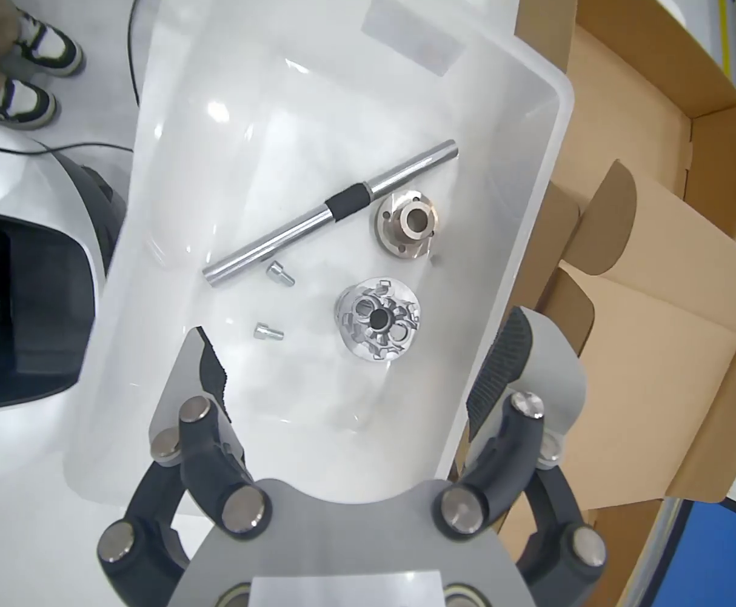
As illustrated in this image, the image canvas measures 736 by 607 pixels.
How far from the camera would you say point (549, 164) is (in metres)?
0.166

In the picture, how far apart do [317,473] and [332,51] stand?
0.331 metres

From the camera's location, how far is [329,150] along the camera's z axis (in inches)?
8.94

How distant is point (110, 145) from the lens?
2.295 feet

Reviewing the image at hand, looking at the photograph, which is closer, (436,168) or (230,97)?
(230,97)

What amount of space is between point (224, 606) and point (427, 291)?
8.82 inches

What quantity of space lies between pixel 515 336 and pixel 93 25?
1192 mm

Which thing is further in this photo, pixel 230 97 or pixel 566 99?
pixel 230 97

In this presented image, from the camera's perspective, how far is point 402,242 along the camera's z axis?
0.241 meters

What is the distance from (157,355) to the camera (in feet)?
0.667

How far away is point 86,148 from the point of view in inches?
26.85

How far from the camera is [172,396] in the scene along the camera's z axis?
8.7 centimetres

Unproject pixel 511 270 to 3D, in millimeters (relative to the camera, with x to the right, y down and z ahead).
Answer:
(87, -19, 173)

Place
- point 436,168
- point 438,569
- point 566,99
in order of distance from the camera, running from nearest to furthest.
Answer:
point 438,569
point 566,99
point 436,168

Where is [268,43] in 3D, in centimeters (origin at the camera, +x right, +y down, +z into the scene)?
(-7.2, -18.9, 19.5)

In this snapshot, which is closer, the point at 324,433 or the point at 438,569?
the point at 438,569

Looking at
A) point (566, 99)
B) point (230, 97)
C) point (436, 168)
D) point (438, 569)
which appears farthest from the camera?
point (436, 168)

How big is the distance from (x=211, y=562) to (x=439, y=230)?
9.59 inches

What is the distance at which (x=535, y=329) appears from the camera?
86 mm

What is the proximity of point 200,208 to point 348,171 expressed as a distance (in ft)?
0.381

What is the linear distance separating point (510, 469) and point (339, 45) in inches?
9.90

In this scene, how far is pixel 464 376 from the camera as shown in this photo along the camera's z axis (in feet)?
0.601

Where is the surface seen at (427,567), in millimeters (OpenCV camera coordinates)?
(10, 45, 49)
